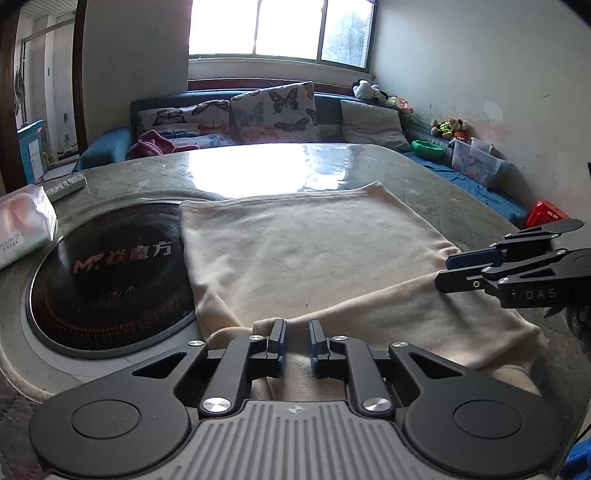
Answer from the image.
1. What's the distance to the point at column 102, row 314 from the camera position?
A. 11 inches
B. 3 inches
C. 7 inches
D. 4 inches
C
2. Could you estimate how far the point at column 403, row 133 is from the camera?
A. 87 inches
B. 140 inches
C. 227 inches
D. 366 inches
A
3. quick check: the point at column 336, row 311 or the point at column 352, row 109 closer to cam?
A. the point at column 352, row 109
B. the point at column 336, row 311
B
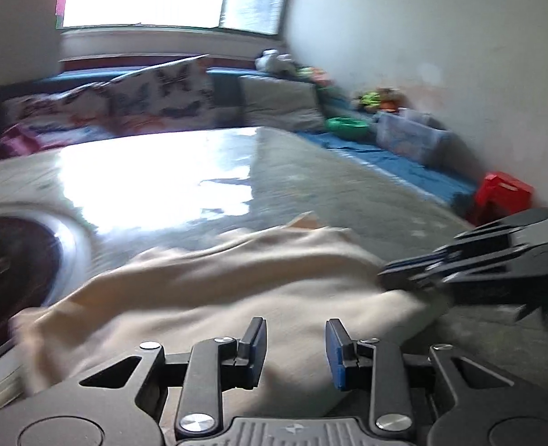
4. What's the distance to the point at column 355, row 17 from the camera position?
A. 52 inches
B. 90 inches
B
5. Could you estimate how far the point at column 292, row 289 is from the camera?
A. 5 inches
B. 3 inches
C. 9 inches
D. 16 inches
C
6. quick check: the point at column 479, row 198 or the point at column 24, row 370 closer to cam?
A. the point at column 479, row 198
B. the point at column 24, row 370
B
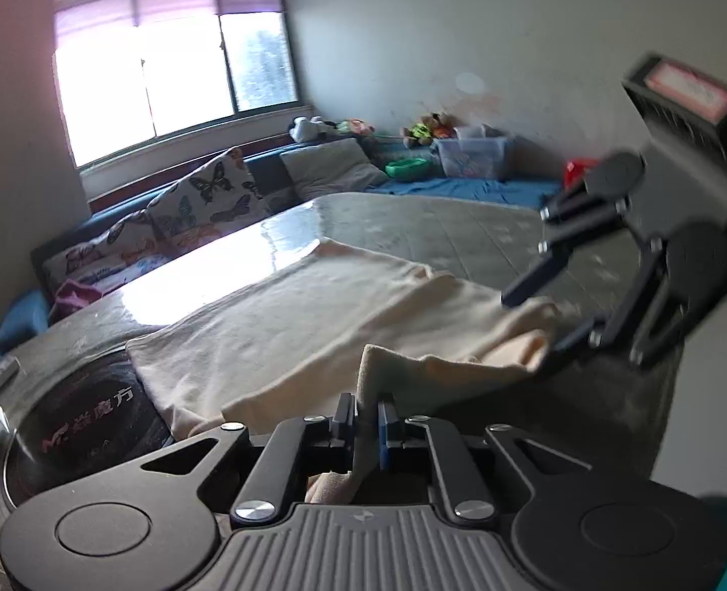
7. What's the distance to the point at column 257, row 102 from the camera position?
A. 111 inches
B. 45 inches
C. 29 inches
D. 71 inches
A
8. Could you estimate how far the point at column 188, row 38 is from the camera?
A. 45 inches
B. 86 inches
B
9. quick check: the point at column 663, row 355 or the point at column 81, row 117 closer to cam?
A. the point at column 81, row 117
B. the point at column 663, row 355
B
